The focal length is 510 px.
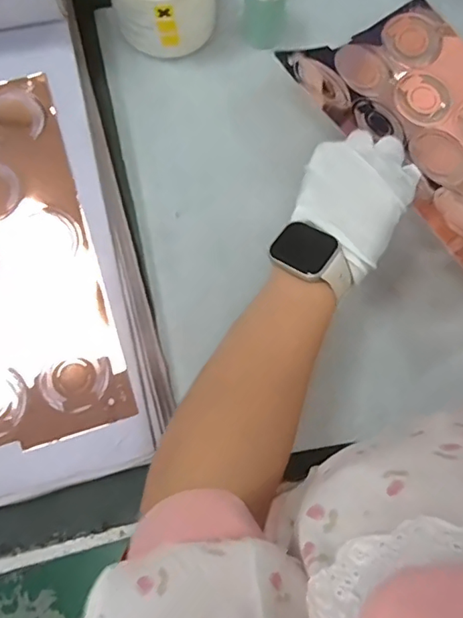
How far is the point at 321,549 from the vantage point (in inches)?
7.89

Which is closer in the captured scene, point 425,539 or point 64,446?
point 425,539

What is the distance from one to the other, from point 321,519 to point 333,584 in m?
0.035

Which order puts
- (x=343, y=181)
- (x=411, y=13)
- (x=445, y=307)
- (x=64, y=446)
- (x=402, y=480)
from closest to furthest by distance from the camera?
(x=402, y=480) → (x=343, y=181) → (x=64, y=446) → (x=445, y=307) → (x=411, y=13)

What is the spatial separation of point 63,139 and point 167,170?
0.093 meters

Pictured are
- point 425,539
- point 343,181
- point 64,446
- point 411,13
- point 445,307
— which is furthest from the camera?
point 411,13

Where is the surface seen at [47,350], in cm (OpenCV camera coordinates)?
(-14.8, 3.2, 42.2)

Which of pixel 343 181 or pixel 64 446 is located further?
pixel 64 446

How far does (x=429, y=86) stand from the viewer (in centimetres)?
48.1

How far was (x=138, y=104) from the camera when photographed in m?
0.482

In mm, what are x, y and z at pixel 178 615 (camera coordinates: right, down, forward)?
(-20, 114, 202)

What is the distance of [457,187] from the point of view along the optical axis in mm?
466

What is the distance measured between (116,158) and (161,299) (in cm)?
14.1

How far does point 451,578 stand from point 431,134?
0.413 m

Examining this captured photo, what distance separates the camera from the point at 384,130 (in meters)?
0.463

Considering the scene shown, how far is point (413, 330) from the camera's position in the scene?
0.442m

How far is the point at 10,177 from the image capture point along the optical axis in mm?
435

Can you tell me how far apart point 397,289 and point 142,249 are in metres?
0.229

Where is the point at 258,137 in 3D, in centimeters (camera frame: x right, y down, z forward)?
(2.5, -16.0, 46.5)

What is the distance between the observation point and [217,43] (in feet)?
1.583

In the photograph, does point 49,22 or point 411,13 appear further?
point 411,13

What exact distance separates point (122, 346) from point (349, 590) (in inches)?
10.92

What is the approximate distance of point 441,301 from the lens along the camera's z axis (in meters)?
0.444
